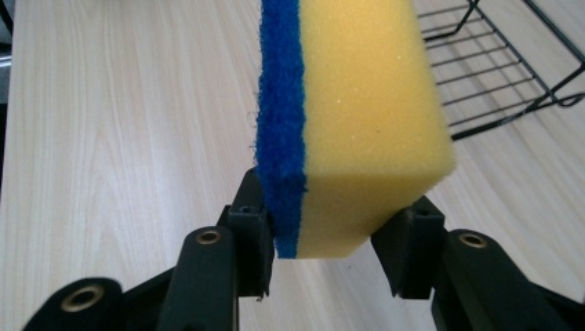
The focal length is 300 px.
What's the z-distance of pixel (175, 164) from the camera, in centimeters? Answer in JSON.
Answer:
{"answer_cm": 23}
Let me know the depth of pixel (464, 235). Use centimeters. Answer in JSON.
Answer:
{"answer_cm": 7}
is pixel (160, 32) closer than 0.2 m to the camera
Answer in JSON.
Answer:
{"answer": false}
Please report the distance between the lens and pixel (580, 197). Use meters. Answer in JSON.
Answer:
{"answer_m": 0.24}
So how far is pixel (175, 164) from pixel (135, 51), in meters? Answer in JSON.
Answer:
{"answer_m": 0.13}
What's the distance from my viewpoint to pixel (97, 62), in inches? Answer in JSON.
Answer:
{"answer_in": 11}
